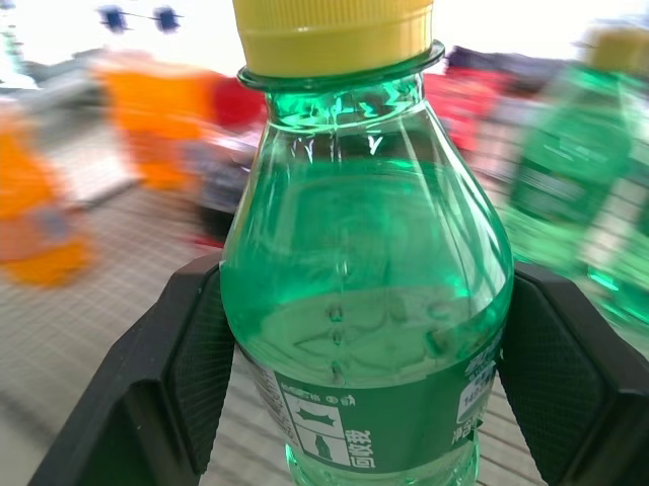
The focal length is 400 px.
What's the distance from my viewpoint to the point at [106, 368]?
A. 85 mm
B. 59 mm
B
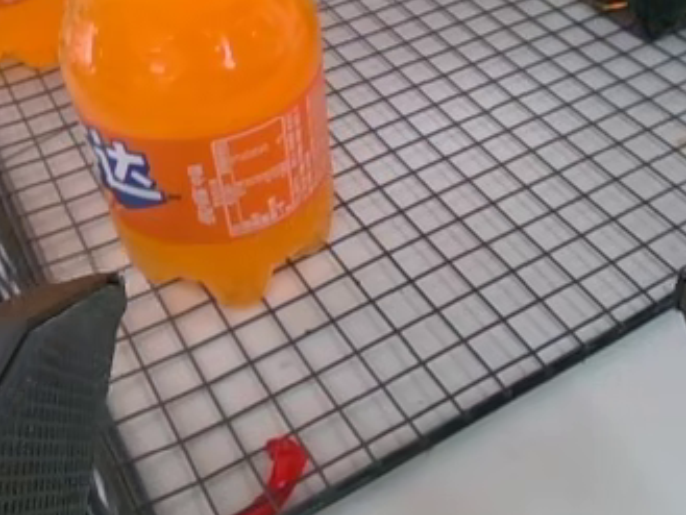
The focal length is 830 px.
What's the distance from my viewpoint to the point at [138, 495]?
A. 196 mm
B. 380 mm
A
